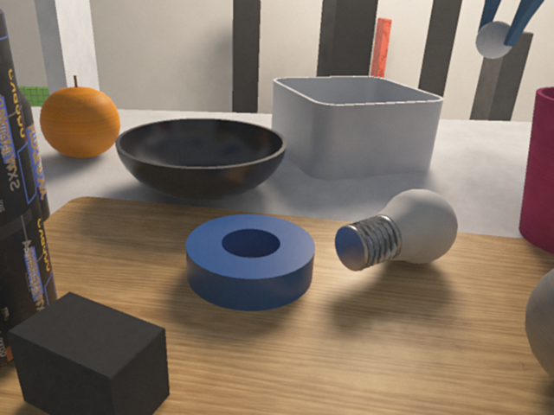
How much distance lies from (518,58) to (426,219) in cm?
204.5

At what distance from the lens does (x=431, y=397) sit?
0.604ft

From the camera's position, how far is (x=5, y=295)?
0.174 m

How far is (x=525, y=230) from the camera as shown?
309 mm

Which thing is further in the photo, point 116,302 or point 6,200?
point 116,302

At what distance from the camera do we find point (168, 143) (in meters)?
0.395

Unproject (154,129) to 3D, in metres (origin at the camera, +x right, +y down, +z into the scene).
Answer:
(-0.102, -0.065, 0.387)

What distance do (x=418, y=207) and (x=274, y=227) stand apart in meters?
0.081

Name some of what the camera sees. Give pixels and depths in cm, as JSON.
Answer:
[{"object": "block", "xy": [90, 360], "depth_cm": 14.9}]

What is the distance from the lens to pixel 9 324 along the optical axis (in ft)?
0.587

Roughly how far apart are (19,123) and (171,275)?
0.369 feet

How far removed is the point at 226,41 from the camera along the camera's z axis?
3.224 meters

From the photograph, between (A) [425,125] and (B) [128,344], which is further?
(A) [425,125]

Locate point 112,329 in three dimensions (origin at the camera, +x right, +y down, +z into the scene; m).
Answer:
(-0.058, 0.043, 0.162)

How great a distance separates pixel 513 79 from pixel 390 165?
1.897 m

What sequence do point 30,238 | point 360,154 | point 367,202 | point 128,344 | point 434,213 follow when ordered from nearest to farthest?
point 128,344 < point 30,238 < point 434,213 < point 367,202 < point 360,154

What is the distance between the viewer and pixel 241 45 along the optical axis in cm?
278.6

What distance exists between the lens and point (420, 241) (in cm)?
25.1
